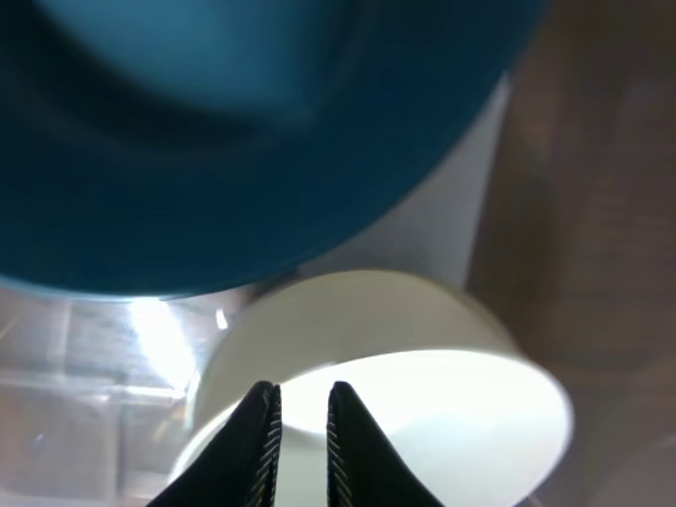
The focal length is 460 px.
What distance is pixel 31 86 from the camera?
127 mm

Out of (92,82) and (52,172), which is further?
(92,82)

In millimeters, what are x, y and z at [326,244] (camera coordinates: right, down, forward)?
(-3, -2, 99)

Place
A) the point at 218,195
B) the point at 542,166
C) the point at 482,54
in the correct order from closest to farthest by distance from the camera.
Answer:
the point at 482,54
the point at 218,195
the point at 542,166

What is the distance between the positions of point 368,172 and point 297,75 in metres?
0.057

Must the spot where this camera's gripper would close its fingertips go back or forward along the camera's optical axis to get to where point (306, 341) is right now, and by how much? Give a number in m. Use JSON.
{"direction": "forward", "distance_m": 0.038}

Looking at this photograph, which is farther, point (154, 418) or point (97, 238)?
point (154, 418)

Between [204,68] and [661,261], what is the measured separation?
0.697 feet

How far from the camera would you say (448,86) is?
0.105 m

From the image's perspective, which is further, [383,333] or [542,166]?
[542,166]

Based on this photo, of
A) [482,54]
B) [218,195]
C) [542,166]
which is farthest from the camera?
[542,166]

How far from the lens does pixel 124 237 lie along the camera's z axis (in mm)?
110

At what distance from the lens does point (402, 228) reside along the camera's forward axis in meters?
0.200

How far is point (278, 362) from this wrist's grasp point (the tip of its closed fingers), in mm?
36

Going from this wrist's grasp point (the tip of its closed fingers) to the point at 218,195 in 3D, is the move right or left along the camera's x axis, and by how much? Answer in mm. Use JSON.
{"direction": "left", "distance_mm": 26}

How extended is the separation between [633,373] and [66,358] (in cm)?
27.1

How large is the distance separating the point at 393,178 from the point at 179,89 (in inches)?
3.40

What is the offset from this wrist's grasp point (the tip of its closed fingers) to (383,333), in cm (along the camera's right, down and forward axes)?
(2.1, -1.2, 3.5)

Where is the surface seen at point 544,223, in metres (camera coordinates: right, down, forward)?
(0.089, -0.013, 0.207)

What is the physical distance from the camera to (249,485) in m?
0.066

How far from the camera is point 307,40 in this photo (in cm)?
14.5

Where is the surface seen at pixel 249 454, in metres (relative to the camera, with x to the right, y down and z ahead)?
(-0.013, 0.030, 0.068)

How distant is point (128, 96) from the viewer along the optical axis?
0.468ft

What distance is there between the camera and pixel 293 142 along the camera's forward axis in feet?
0.467

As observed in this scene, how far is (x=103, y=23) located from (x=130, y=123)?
31 millimetres

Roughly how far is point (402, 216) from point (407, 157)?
0.095 metres

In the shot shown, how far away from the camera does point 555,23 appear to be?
18.3 cm
